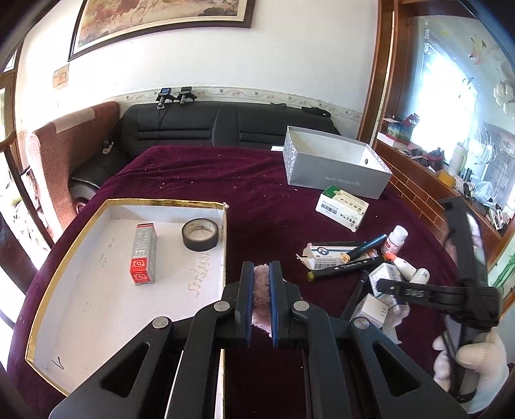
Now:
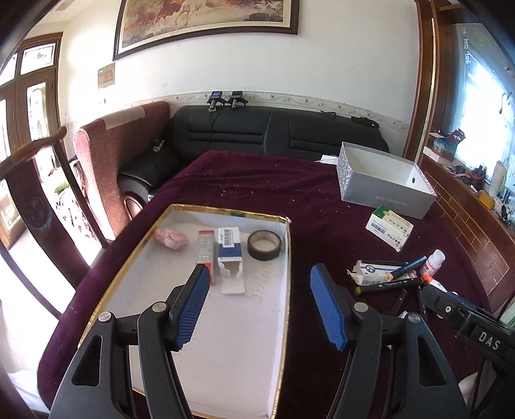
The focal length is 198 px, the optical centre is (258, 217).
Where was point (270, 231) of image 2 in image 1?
[206, 219]
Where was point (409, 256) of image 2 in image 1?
[367, 235]
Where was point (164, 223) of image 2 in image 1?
[101, 219]
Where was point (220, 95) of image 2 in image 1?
[169, 92]
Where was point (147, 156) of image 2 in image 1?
[97, 159]
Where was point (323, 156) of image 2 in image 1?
[273, 147]
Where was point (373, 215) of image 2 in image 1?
[323, 195]
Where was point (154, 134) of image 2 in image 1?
[104, 136]
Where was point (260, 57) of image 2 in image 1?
[211, 51]
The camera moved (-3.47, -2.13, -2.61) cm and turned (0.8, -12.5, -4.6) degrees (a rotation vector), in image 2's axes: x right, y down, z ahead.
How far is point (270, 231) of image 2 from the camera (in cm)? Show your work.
In image 1: (206, 219)
Lens distortion: small
Without the rotation = (206, 219) rotated by (-0.8, 12.5, 4.6) degrees = (250, 219)
Disparity in x = 250 - 270 = -20 px
Pixels from centre = 250 - 258 = -8 px
Depth = (focal length * move right - pixels from centre * move ahead) / disparity = (198 * (-3.47) - (-8) * (-2.61)) / (-20) = (-687.06 - 20.88) / (-20) = -707.94 / (-20) = 35.4 cm
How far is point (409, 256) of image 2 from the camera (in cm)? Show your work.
In image 1: (367, 235)
Lens distortion: too large to triangulate
Estimated depth: about 33.4 cm
